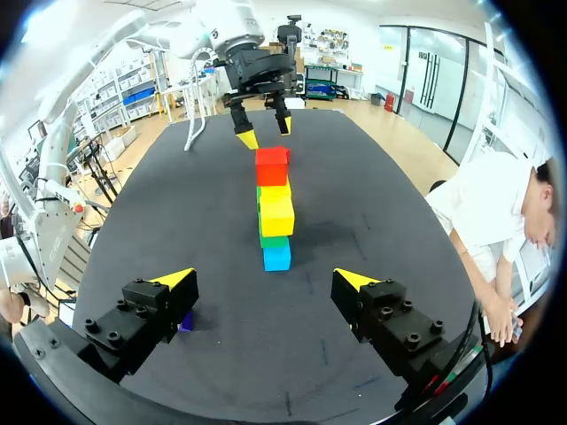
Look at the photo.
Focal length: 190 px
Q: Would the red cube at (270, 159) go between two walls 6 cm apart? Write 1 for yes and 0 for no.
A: 1
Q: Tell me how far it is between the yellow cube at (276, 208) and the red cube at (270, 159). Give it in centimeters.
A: 4.8 cm
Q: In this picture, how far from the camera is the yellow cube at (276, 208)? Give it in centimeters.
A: 17.5 cm
